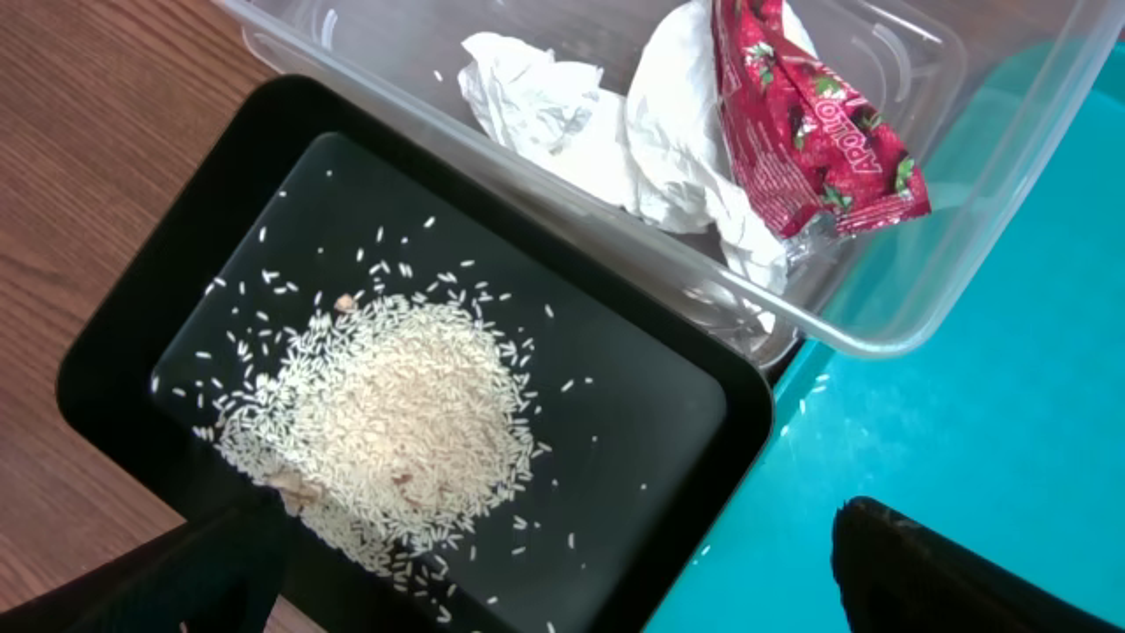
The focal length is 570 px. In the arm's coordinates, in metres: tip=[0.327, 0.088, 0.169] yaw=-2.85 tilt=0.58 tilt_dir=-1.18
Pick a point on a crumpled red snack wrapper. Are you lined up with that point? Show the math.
Crumpled red snack wrapper: at (812, 130)
Where the gripper would land: (587, 436)
Error right in the picture ≈ 0.085 m
Error up in the picture ≈ 0.116 m
Picture right, in the arm's axes = (cos(yaw), sin(yaw)) = (cos(-2.85), sin(-2.85)) = (-0.958, -0.287)
Picture up, in the arm's axes = (-sin(yaw), cos(yaw)) = (0.287, -0.958)
Move = error right × picture right + error up × picture up = 0.085 × (-0.958, -0.287) + 0.116 × (0.287, -0.958) = (-0.048, -0.136) m
New position = tip + move = (0.327, 0.088) + (-0.048, -0.136) = (0.279, -0.048) m
Distance to move = √((-0.048)² + (-0.136)²) = 0.144 m
Lined up (within 0.02 m)? 0.144 ≥ 0.02, so no
